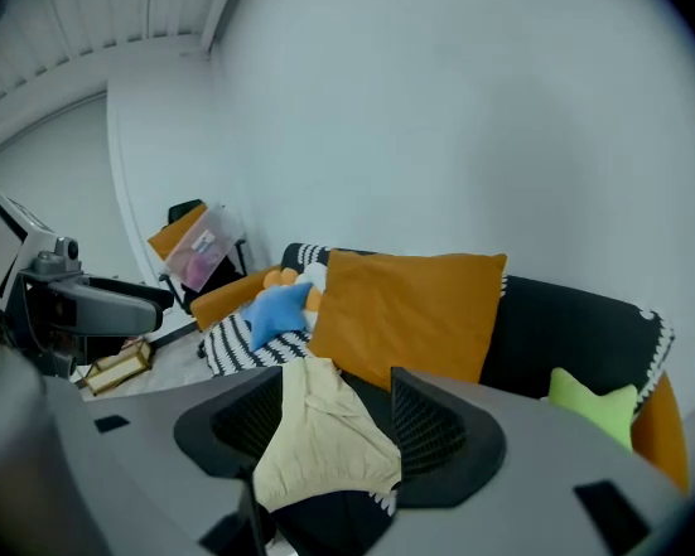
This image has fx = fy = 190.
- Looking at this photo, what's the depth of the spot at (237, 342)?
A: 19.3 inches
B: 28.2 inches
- B
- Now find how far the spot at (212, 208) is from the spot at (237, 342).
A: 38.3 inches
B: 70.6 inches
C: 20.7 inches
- A
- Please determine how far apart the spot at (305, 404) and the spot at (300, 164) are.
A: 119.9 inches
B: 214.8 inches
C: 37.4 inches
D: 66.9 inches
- C
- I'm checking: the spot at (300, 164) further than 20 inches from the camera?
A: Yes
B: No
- A
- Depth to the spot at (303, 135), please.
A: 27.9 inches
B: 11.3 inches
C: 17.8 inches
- A
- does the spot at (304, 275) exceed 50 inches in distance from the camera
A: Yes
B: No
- B
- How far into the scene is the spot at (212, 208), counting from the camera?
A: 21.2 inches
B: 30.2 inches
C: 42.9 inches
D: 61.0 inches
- C
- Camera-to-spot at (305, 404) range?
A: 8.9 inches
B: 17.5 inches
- B
